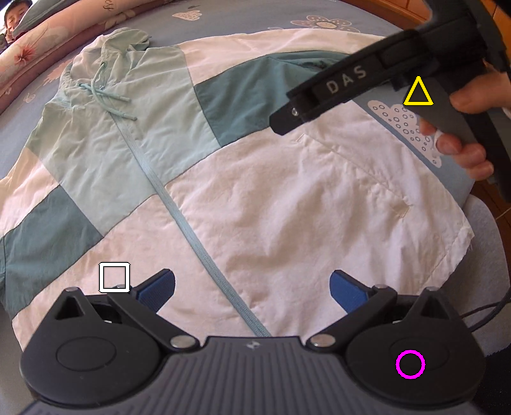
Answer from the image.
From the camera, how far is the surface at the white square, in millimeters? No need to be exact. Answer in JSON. {"result_mm": 190}
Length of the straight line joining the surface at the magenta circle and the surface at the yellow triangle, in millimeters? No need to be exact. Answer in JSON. {"result_mm": 160}
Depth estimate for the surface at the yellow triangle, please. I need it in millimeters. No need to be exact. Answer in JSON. {"result_mm": 116}
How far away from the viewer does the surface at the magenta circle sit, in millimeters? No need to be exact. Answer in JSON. {"result_mm": 43}
